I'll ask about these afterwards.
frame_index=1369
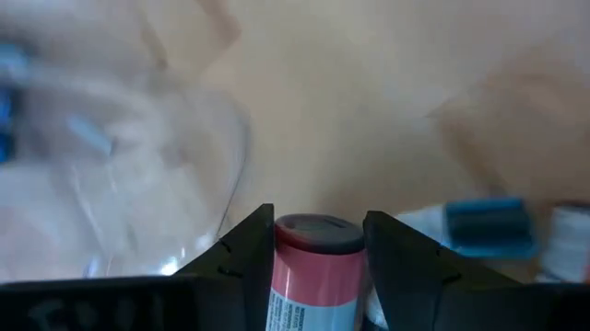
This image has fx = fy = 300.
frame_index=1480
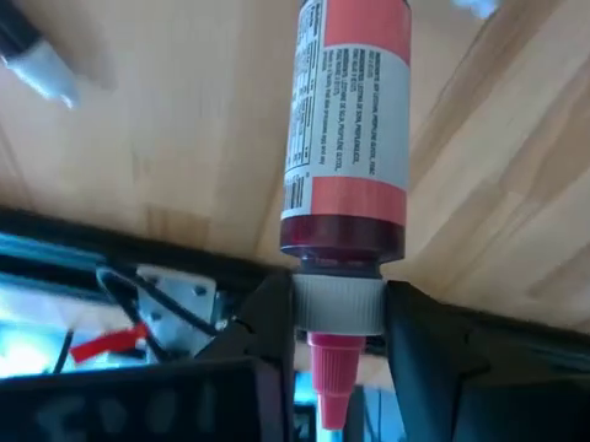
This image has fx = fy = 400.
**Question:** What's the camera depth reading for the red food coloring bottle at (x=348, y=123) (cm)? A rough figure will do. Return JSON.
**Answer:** {"estimate_cm": 10}

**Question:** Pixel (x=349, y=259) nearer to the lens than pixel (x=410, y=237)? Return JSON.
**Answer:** {"estimate": true}

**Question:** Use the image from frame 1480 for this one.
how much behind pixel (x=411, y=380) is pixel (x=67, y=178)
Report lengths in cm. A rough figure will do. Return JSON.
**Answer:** {"estimate_cm": 15}

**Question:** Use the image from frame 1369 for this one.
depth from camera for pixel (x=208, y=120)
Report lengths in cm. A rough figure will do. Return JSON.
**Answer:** {"estimate_cm": 16}

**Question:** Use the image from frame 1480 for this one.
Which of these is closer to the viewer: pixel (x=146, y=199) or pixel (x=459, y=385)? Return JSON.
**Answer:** {"estimate": "pixel (x=459, y=385)"}

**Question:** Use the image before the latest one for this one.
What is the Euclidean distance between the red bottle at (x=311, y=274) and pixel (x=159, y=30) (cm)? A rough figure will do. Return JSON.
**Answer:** {"estimate_cm": 16}

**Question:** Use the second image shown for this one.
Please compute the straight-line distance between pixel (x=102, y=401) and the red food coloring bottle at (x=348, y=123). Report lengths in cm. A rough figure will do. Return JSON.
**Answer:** {"estimate_cm": 8}

